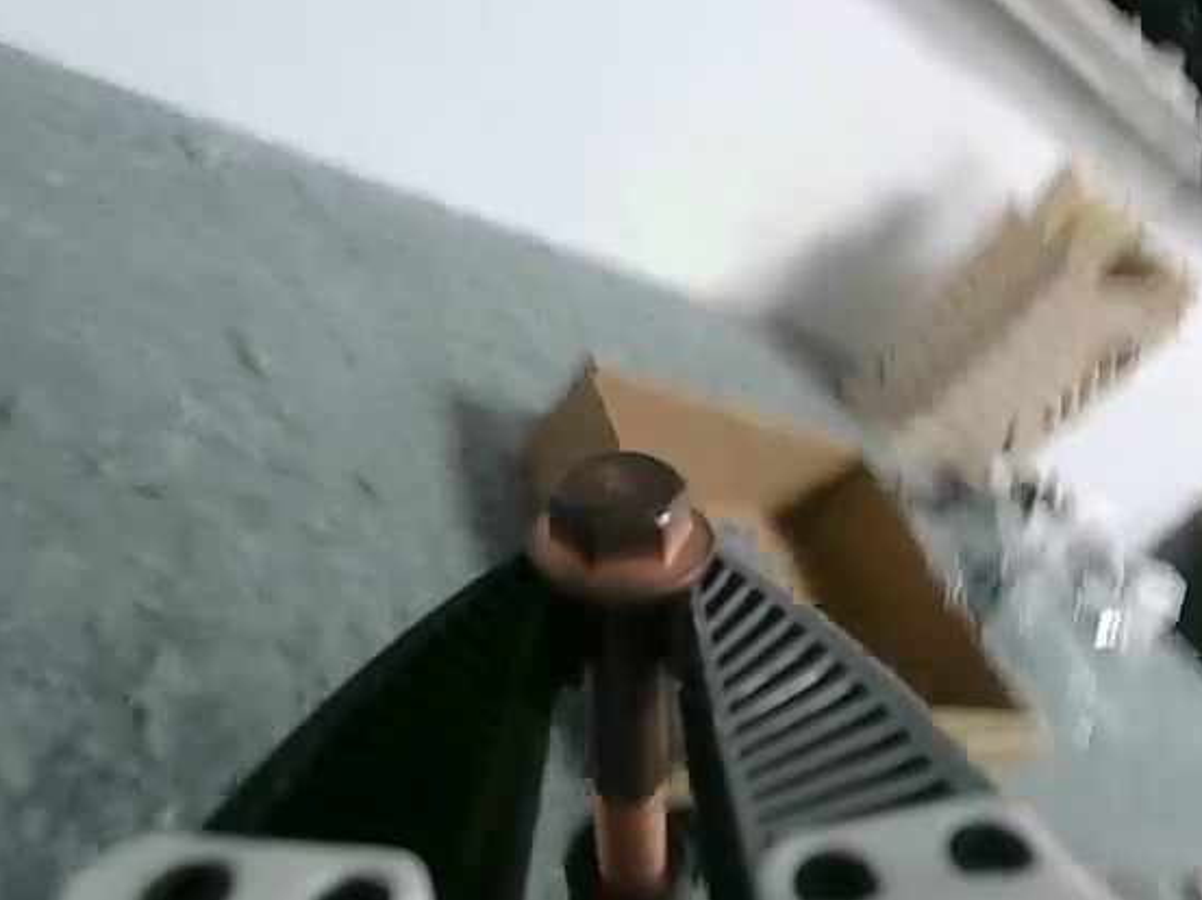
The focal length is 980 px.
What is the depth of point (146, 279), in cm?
31.5
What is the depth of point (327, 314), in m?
0.360
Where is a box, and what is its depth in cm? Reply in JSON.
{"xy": [816, 505], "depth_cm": 45.1}
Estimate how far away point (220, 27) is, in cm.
39.3
